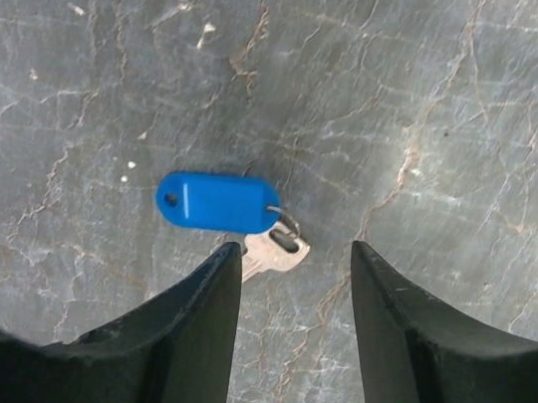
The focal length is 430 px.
Verify: width of the blue tag at (206, 201) > 5 centimetres? True or false? -> False
Please tell me how long the blue tag at (206, 201) is. Reply in plain English. -> around 4.4 centimetres
Give me the depth of the key at (267, 256). Reply in plain English. -> 18.0 centimetres, roughly.
